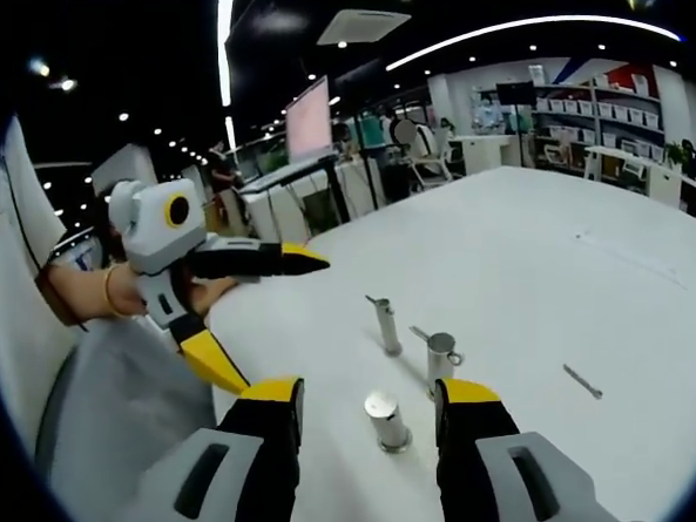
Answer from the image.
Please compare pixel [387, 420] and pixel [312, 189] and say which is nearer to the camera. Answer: Pixel [387, 420], I think.
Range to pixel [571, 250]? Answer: Its depth is about 10.9 in.
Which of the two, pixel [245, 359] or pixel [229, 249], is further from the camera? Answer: Pixel [245, 359].
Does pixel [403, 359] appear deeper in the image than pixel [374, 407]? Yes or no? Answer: Yes
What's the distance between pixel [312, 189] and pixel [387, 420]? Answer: 80.4 in or so.
